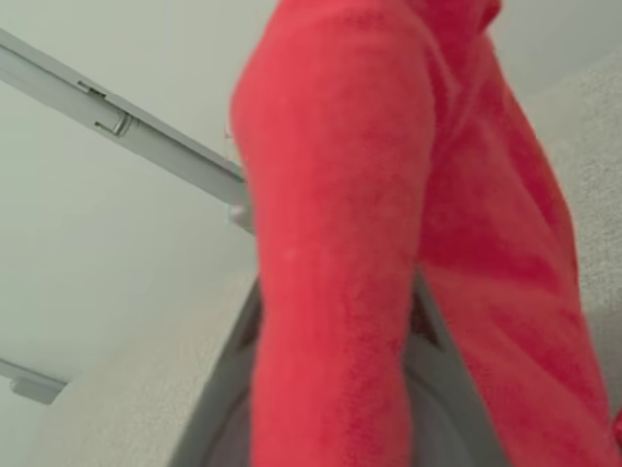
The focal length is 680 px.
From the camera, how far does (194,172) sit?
2.563 feet

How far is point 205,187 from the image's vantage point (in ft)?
2.635

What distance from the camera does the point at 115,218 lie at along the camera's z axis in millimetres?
854

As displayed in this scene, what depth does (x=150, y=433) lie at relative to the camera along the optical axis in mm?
440

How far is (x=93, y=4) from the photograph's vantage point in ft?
1.978

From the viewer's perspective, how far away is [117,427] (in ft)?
1.597

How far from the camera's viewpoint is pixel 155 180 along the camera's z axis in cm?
79.9
